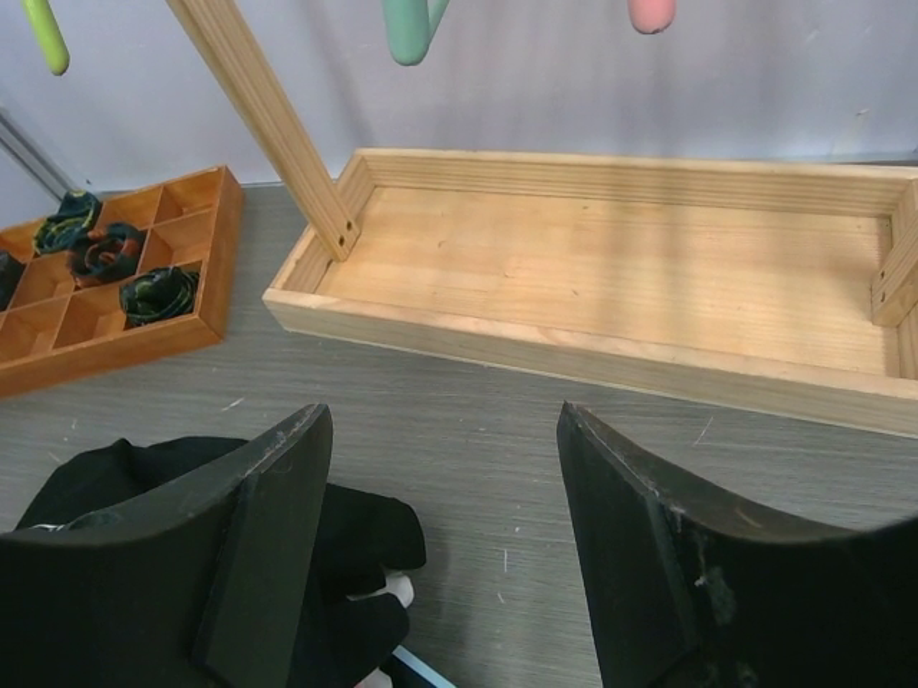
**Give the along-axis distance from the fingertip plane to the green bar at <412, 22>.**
Approx. 81 millimeters

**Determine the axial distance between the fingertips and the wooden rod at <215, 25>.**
Approx. 372 millimeters

